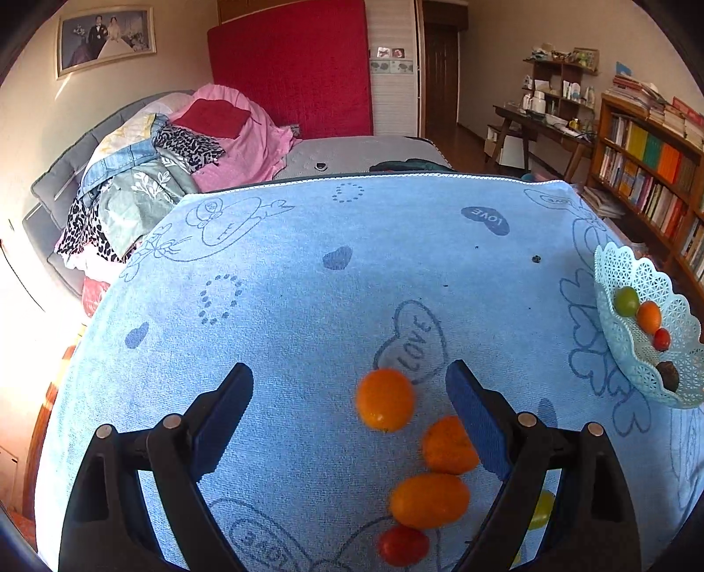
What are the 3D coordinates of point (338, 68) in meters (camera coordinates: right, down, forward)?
(-0.115, -2.273, 2.092)

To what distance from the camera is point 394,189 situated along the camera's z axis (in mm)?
404

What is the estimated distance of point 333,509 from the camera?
12.6 cm

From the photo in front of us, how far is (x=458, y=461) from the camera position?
0.12 meters

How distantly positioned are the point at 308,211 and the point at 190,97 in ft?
6.89

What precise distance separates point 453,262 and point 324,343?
0.528 feet

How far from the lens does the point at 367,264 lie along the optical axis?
0.28 m

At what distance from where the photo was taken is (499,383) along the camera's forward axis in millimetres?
176

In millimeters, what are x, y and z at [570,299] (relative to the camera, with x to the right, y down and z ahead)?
(238, 10, 220)

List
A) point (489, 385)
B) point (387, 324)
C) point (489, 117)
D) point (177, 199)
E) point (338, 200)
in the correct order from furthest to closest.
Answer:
point (489, 117)
point (177, 199)
point (338, 200)
point (387, 324)
point (489, 385)

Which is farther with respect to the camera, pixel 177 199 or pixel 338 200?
pixel 177 199

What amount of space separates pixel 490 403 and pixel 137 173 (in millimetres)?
1092

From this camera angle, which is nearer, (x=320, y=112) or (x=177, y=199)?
(x=177, y=199)

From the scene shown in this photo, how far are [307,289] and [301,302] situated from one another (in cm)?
1.7

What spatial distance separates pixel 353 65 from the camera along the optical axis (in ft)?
6.77

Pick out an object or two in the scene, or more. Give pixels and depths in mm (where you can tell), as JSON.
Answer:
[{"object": "blue-clothed desk", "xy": [308, 286], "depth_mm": 258}, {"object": "red tomato", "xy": [403, 546]}]

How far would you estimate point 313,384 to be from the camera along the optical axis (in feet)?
0.62

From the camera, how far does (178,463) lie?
50mm
